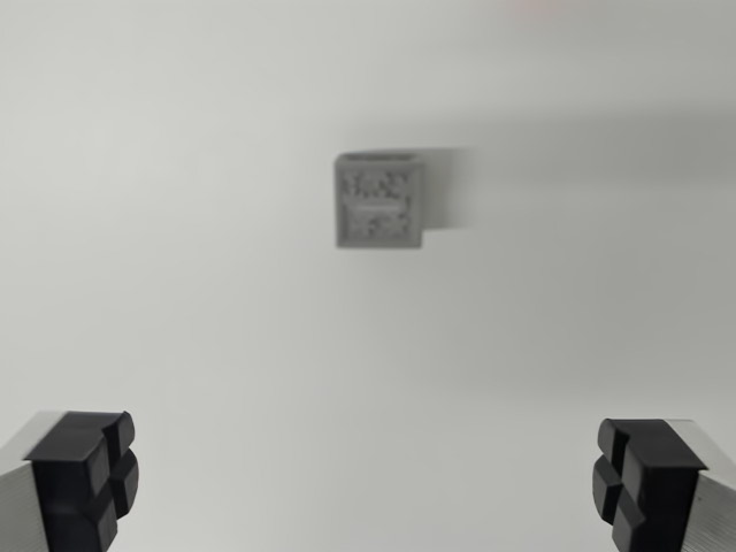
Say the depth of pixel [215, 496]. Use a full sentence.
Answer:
From where the picture was taken, pixel [215, 496] is about 47.6 cm away.
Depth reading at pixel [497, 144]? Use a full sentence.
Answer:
Relative to the camera, pixel [497, 144] sits at a depth of 39.5 cm.
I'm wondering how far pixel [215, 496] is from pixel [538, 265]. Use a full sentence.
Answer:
As the crow flies, pixel [538, 265] to pixel [215, 496] is 31.5 cm.
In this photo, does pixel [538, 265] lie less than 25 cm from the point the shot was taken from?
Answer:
Nope.
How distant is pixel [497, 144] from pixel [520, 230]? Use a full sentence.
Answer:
Measured in 3D, the distance from pixel [520, 230] to pixel [497, 144] is 6.3 cm.
